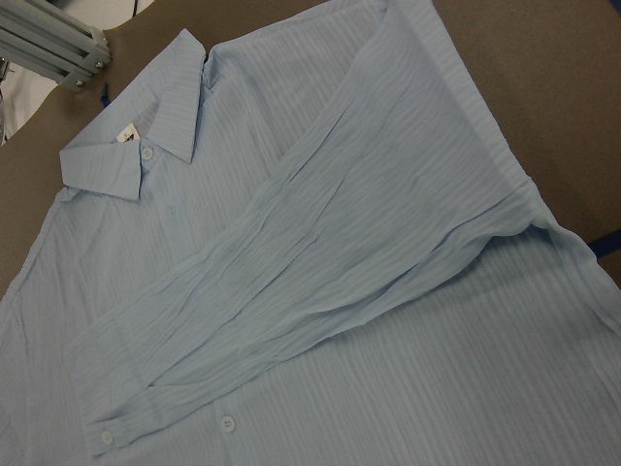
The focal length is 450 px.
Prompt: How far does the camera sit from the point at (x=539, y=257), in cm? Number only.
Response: 26.5

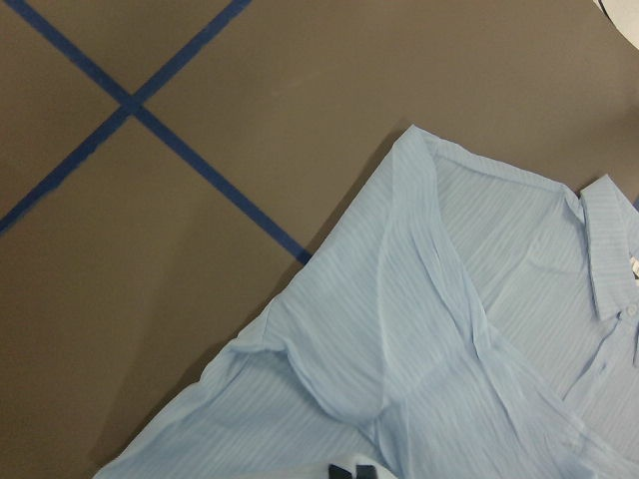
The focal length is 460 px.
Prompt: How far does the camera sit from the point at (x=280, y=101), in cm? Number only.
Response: 36.1

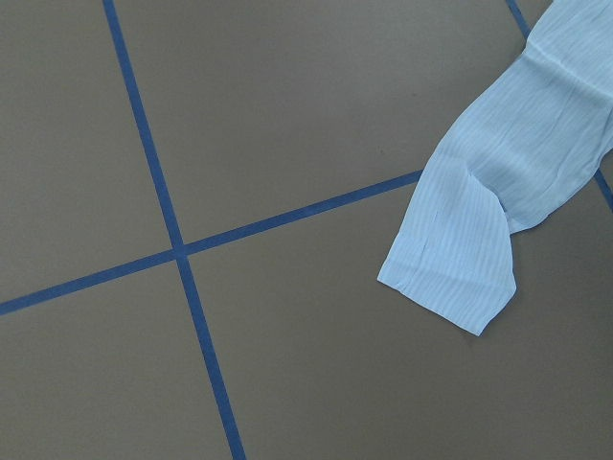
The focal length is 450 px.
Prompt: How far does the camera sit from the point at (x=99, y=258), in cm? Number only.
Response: 38.5

